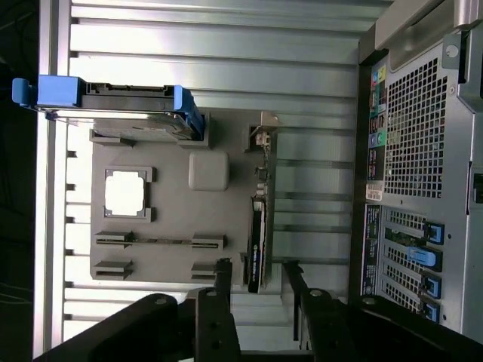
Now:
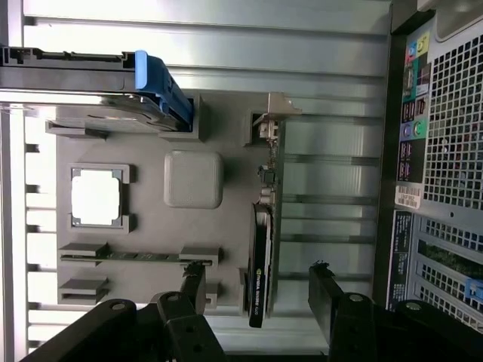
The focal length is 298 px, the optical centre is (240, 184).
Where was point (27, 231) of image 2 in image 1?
[66, 222]
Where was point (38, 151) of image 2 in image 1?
[76, 156]
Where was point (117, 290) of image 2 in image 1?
[140, 270]
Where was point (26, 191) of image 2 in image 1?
[66, 189]
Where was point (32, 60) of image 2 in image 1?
[105, 91]
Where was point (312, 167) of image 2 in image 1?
[299, 169]
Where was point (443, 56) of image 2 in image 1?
[394, 83]
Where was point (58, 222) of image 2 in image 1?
[93, 213]
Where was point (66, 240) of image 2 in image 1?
[99, 228]
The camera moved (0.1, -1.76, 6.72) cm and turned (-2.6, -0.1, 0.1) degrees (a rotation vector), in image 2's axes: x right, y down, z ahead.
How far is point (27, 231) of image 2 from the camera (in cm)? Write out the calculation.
Match in image 1: (66, 222)
Lens distortion: small
Without the rotation = (66, 222) rotated by (2.6, 0.1, -0.1) degrees = (68, 209)
Disparity in x = 68 - 27 = 41 px
Pixels from centre = 68 - 240 = -172 px
Depth = (focal length · move right - pixels from centre · move ahead) / disparity = (298 · 0.1 - (-172) · 6.72) / 41 = (29.8 - (-1155.84)) / 41 = 1185.64 / 41 = 28.9 cm
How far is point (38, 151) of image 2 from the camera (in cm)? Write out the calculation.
Match in image 1: (76, 156)
Lens distortion: small
Without the rotation = (76, 156) rotated by (2.6, 0.1, -0.1) degrees = (76, 143)
Disparity in x = 76 - 38 = 38 px
Pixels from centre = 76 - 240 = -164 px
Depth = (focal length · move right - pixels from centre · move ahead) / disparity = (298 · 0.1 - (-164) · 6.72) / 38 = (29.8 - (-1102.08)) / 38 = 1131.88 / 38 = 29.8 cm
